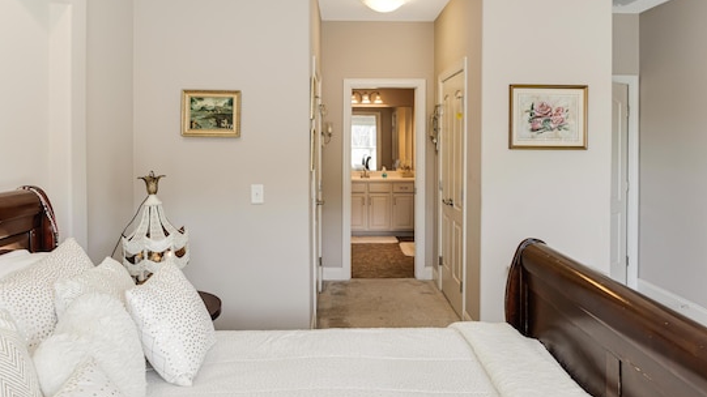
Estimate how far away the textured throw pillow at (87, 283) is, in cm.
143.7
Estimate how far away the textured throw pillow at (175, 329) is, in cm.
137.5
